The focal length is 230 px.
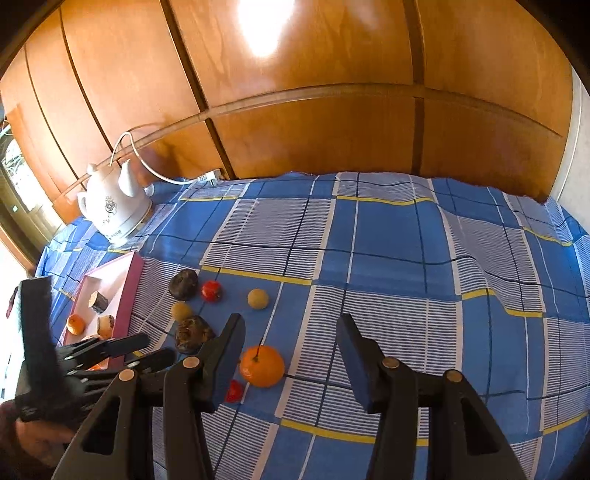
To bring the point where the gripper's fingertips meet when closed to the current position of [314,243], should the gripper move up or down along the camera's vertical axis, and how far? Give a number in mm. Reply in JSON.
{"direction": "up", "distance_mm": 55}

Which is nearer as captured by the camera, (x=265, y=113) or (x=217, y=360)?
(x=217, y=360)

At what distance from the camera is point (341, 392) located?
0.178 metres

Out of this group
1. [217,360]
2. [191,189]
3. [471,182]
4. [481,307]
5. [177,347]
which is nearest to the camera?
[217,360]

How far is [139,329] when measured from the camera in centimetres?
25.4

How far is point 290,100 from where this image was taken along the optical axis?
31.7 centimetres

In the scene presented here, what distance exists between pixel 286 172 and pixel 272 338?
33.1 cm

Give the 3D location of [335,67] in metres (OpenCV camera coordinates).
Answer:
(0.069, -0.291, 0.252)

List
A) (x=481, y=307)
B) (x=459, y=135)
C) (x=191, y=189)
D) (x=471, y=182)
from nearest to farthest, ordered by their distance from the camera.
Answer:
(x=481, y=307) → (x=459, y=135) → (x=471, y=182) → (x=191, y=189)

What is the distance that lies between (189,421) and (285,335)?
18.7cm

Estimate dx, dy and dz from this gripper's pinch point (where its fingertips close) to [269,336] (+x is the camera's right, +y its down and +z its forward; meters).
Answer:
(-0.024, 0.048, 0.102)

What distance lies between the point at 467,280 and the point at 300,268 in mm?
203

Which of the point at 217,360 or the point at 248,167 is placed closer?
the point at 217,360

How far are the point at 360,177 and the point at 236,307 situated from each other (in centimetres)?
29.3

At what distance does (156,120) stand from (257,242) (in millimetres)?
390

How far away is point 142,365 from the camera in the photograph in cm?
14.3

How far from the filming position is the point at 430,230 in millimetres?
261

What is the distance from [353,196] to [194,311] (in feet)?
0.938

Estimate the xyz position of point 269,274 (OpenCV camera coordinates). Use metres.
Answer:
(-0.027, 0.020, 0.283)

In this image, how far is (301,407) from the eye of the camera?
0.577 feet

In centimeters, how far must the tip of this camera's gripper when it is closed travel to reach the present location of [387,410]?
8.3

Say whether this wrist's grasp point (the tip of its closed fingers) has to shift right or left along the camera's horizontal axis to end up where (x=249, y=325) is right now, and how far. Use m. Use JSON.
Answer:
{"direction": "left", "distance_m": 0.048}

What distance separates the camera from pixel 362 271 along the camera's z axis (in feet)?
0.838

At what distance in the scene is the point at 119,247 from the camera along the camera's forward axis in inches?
16.41

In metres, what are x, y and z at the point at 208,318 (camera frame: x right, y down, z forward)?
(-0.101, 0.074, 0.261)

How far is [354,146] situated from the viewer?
1.175ft

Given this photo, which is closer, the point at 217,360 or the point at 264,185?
the point at 217,360
